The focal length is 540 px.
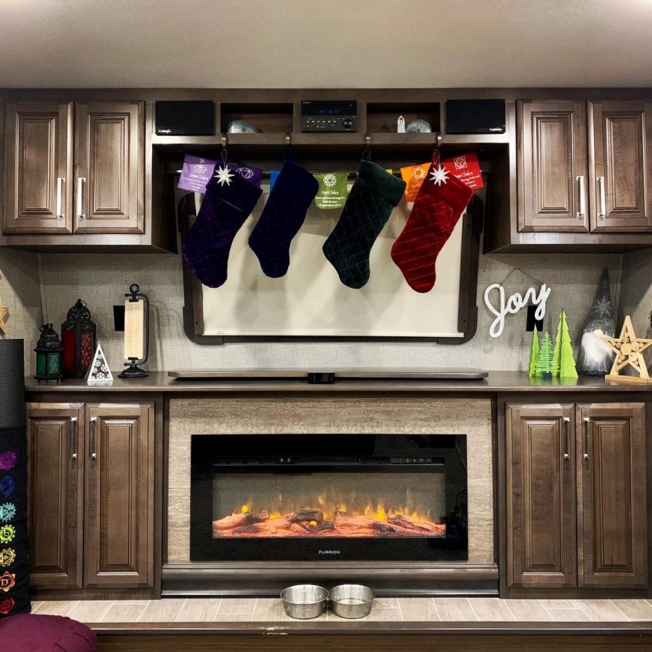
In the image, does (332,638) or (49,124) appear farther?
(49,124)

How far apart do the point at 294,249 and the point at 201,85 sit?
0.86m

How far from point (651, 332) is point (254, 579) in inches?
83.5

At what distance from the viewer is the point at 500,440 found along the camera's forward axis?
2324 millimetres

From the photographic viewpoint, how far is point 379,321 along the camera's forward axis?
277 centimetres

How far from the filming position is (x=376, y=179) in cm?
238

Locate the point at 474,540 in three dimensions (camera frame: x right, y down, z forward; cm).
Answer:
(64, 93, 233)

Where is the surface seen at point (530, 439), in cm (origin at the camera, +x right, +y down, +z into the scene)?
(87, 48, 230)

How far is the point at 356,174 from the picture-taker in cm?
253

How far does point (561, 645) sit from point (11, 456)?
2.27 metres

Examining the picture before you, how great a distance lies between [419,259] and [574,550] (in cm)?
141

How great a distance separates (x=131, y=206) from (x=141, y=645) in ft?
5.96

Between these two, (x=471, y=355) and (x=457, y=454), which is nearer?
(x=457, y=454)

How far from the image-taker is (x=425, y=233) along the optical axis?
2.47 m

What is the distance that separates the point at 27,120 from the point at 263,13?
1.26 m

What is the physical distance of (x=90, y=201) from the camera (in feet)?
8.02

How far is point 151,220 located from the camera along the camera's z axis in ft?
8.07

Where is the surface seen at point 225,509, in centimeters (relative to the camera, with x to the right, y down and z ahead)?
(-45, 82, 241)

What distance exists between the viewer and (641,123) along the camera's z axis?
2.44 metres

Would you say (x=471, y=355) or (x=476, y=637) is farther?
(x=471, y=355)

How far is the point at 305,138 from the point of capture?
7.96ft
